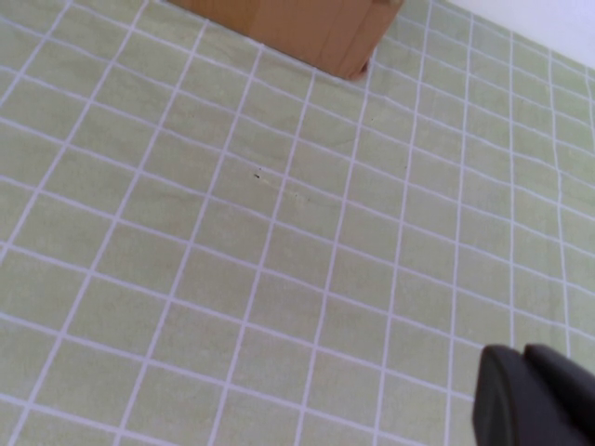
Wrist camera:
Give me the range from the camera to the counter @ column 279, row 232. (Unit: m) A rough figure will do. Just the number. 0.41
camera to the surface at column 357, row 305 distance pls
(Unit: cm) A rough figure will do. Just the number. 40
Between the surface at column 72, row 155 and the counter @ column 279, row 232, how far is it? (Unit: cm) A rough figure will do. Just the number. 15
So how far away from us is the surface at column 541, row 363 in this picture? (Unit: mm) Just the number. 104
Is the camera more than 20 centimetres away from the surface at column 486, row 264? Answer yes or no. Yes
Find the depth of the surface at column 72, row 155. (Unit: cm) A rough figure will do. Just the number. 38
